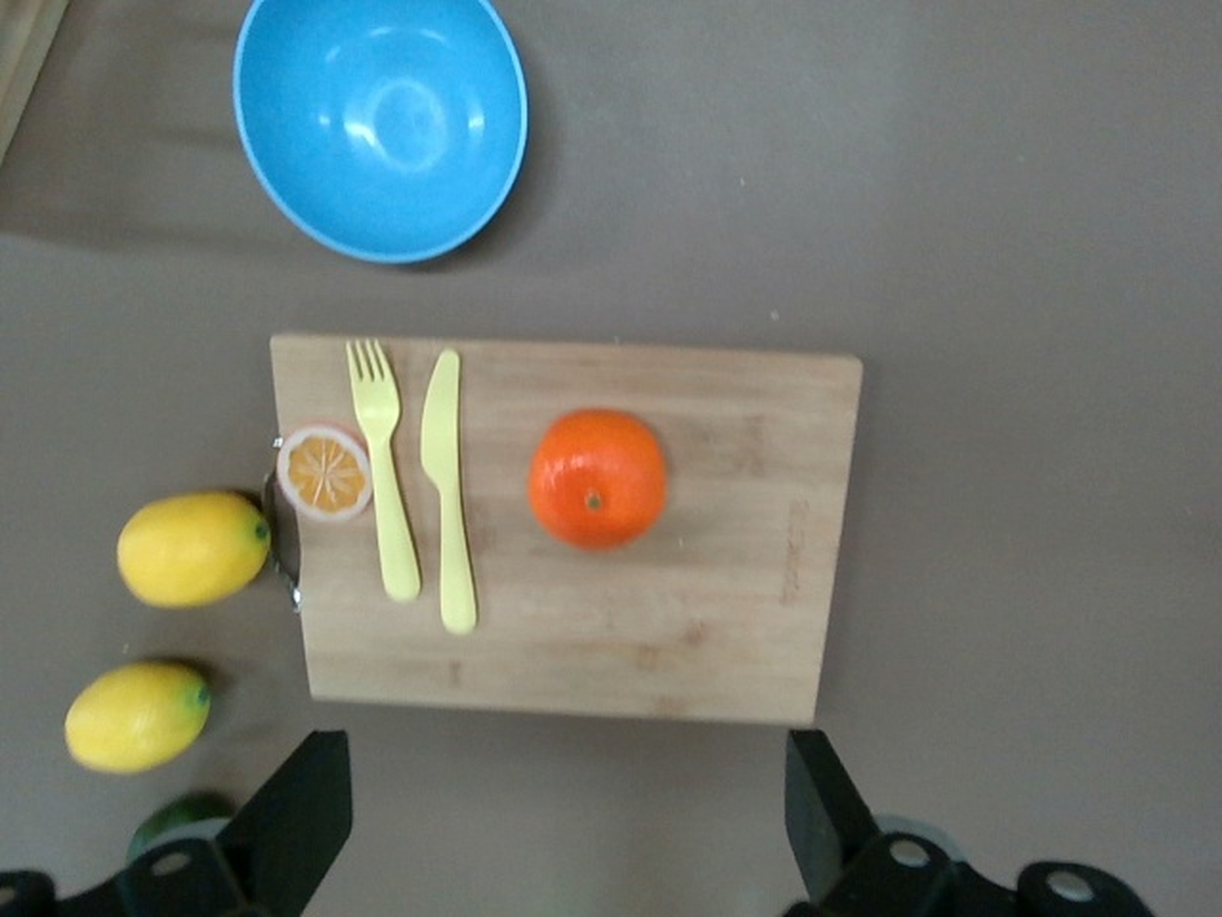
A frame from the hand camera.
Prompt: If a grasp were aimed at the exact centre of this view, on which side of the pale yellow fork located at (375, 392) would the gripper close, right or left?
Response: right

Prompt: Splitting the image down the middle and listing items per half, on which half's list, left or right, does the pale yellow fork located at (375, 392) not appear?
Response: right

